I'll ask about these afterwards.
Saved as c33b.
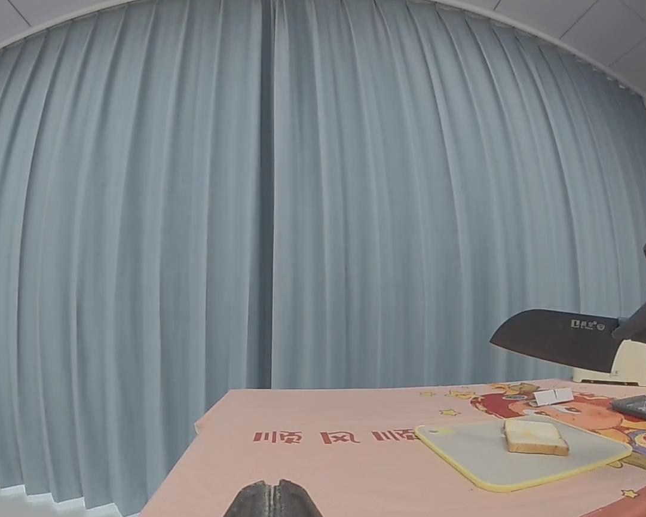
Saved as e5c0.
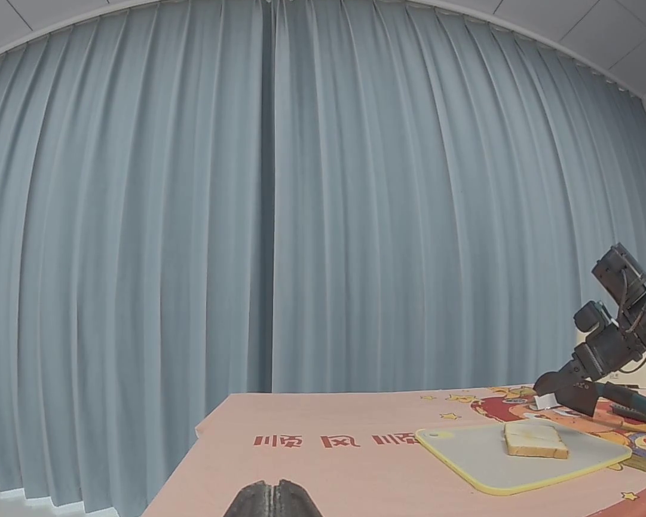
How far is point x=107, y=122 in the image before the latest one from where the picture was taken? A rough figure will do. 1.2 m
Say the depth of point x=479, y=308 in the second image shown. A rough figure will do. 1.3 m
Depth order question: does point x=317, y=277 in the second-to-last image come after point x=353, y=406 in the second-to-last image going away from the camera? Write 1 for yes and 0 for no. 1
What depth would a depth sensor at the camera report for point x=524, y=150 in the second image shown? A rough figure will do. 1.5 m
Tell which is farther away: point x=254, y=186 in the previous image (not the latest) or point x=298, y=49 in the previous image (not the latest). point x=298, y=49 in the previous image (not the latest)
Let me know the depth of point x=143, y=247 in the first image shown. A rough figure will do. 1.2 m
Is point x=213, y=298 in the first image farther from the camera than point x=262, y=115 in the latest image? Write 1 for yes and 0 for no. 0
